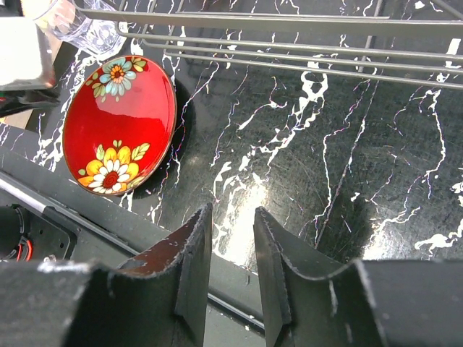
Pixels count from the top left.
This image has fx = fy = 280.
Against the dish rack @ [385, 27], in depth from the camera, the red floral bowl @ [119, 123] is farther.
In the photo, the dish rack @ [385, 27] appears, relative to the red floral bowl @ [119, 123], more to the right.
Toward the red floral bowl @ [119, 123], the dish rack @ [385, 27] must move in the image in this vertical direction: down.
